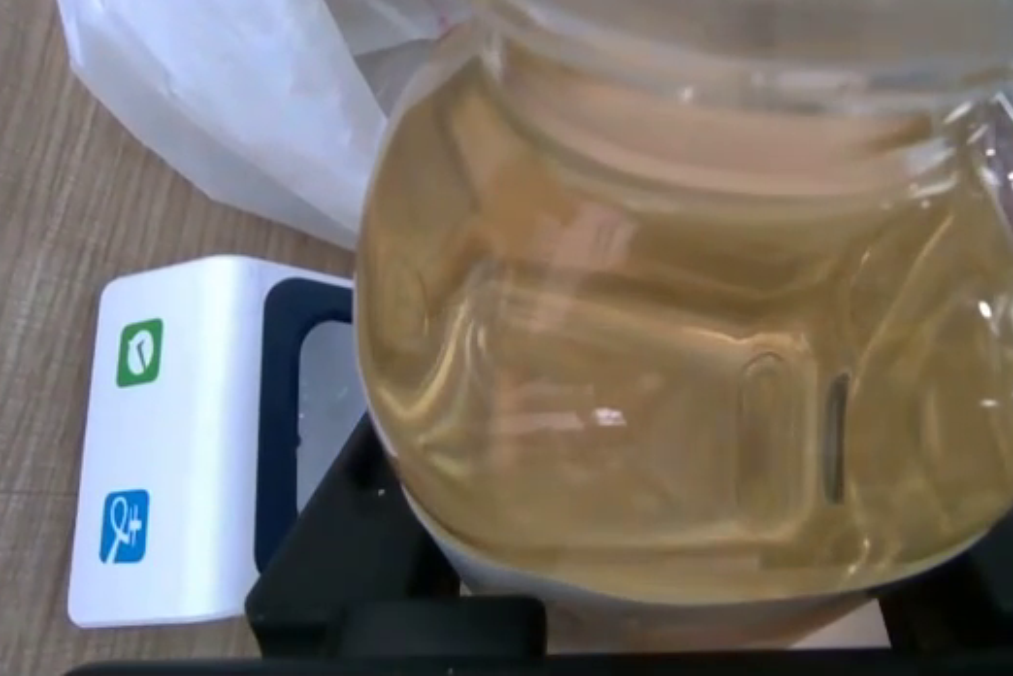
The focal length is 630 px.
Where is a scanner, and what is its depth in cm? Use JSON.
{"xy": [193, 443], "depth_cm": 16.8}
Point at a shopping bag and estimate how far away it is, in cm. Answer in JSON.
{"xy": [226, 94], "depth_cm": 17.5}
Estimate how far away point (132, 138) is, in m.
0.21
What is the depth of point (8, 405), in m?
0.17
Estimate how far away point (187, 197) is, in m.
0.22
